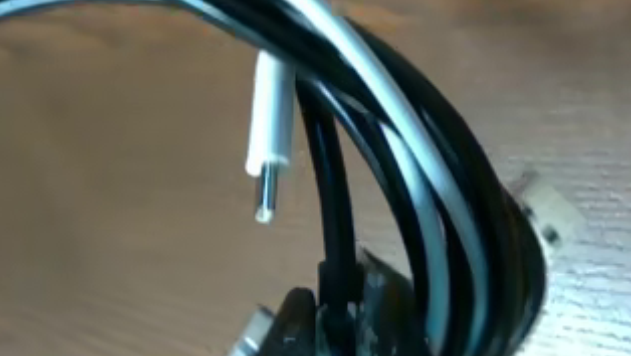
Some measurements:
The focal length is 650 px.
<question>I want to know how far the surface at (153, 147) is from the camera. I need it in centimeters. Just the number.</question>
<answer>34.0</answer>
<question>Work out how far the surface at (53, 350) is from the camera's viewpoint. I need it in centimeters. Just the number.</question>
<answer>41.1</answer>
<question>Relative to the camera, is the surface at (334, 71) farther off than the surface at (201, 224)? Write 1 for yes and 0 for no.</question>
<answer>0</answer>
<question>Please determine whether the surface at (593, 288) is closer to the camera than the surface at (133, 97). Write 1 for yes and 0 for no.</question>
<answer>1</answer>
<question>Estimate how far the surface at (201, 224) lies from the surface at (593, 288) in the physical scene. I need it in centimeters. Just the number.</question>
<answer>18.3</answer>
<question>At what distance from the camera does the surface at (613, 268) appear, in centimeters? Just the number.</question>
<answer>22.5</answer>
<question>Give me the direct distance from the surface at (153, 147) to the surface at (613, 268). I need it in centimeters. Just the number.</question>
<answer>22.4</answer>
